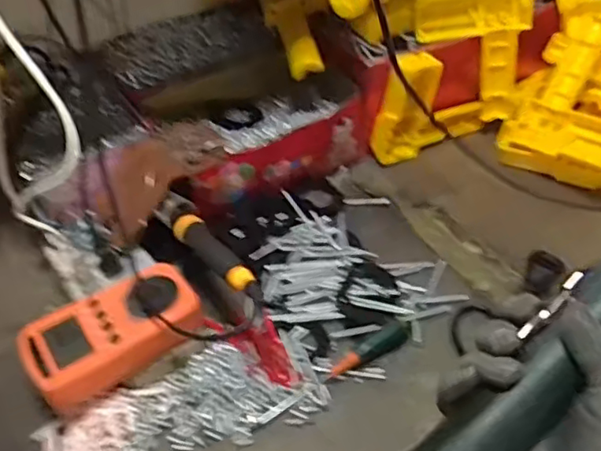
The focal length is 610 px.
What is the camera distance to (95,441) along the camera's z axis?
441mm

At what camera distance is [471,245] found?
1.914ft

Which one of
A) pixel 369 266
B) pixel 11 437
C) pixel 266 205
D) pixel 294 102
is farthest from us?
pixel 294 102

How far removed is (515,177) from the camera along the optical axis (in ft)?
2.16

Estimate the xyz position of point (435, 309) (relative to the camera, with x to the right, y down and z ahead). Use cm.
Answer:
(11.6, 7.2, 52.5)

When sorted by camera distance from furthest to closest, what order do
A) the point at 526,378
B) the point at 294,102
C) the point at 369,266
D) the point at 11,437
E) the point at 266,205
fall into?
1. the point at 294,102
2. the point at 266,205
3. the point at 369,266
4. the point at 11,437
5. the point at 526,378

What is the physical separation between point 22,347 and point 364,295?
27.6 cm

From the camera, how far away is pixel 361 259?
0.56 m

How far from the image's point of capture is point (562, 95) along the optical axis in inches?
25.01

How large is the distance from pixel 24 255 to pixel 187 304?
0.22 m

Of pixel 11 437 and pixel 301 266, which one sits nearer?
pixel 11 437

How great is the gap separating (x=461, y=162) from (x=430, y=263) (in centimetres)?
16.4

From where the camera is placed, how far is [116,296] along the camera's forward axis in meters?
0.47

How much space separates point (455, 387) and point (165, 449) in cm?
22.1

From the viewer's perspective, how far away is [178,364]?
0.48m

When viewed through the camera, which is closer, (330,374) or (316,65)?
(330,374)

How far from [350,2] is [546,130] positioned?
0.25 metres

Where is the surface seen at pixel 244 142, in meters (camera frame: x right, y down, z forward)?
(-0.059, -0.087, 0.640)

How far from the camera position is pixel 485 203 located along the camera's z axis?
0.66 metres

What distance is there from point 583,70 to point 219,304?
1.403 ft

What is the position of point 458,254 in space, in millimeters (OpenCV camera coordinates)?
(148, 27, 574)

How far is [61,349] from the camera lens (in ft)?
1.42

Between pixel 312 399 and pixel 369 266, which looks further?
pixel 369 266
